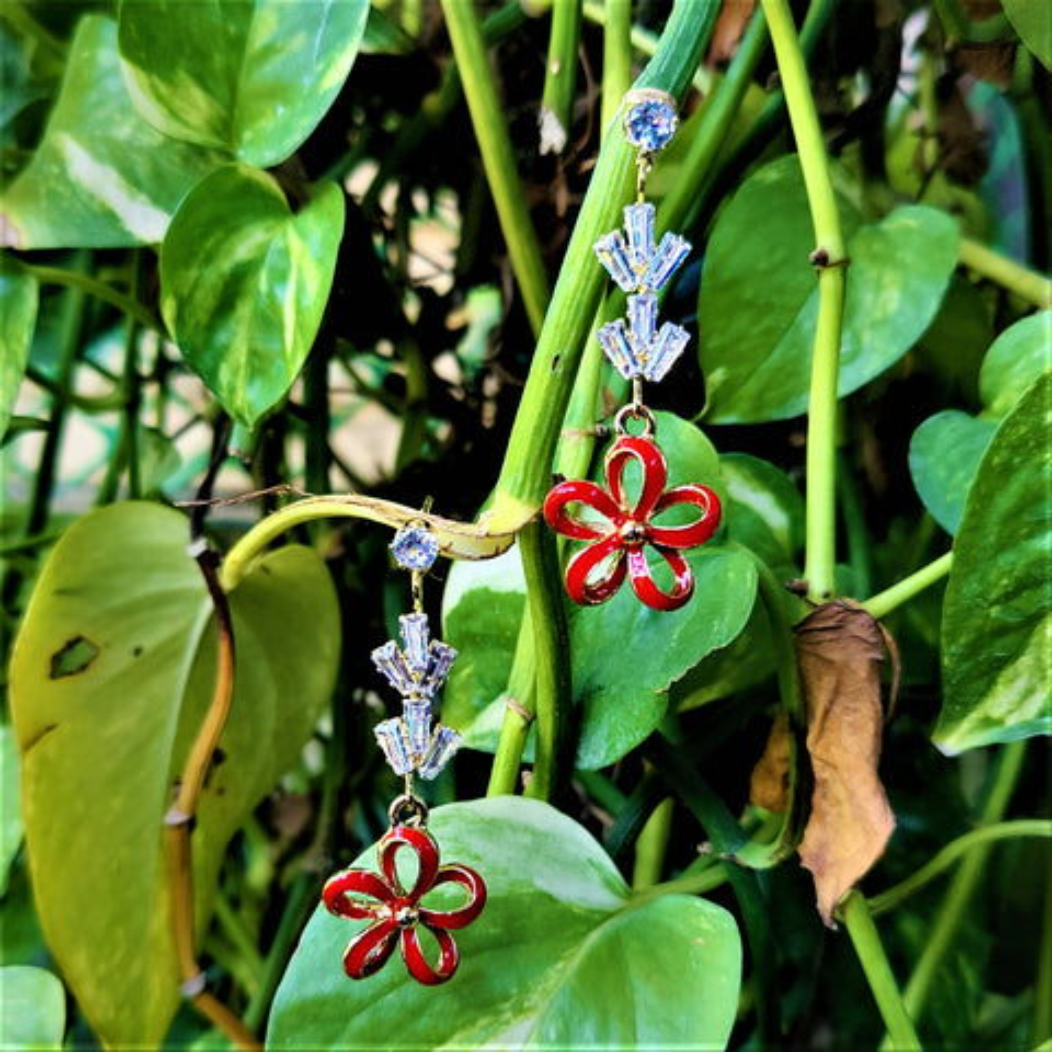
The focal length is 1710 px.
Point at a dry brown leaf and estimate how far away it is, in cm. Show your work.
Position in the image: (842, 748)
Opposite edges: (833, 925), (840, 603)
Apparent size = √((840 - 833)² + (925 - 603)²) = 322 px
Physical size ≈ 4.3 cm
Depth = focal length · physical size / apparent size = 1710 · 4.3 / 322 = 22.8 cm
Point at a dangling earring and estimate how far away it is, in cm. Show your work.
Position in the image: (636, 364)
Opposite edges: (632, 588), (649, 88)
Apparent size = √((649 - 632)² + (588 - 88)²) = 500 px
Physical size ≈ 6.1 cm
Depth = focal length · physical size / apparent size = 1710 · 6.1 / 500 = 20.9 cm
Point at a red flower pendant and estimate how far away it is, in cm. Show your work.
Position in the image: (630, 529)
Opposite edges: (595, 603), (662, 454)
Apparent size = √((662 - 595)² + (603 - 454)²) = 163 px
Physical size ≈ 2.0 cm
Depth = focal length · physical size / apparent size = 1710 · 2.0 / 163 = 21.0 cm
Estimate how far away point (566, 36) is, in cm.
26.5
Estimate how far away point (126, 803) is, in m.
0.274
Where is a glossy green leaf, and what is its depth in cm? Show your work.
Position in the image: (143, 730)
Opposite edges: (90, 1024), (183, 520)
Apparent size = √((183 - 90)² + (1024 - 520)²) = 513 px
Physical size ≈ 8.2 cm
Depth = focal length · physical size / apparent size = 1710 · 8.2 / 513 = 27.3 cm
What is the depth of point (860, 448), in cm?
29.6
